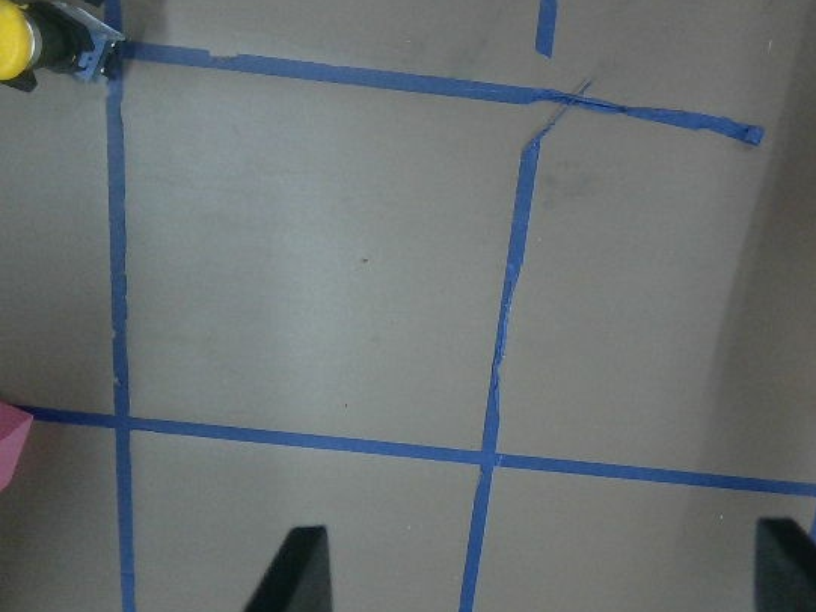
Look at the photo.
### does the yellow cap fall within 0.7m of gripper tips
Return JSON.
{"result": true}

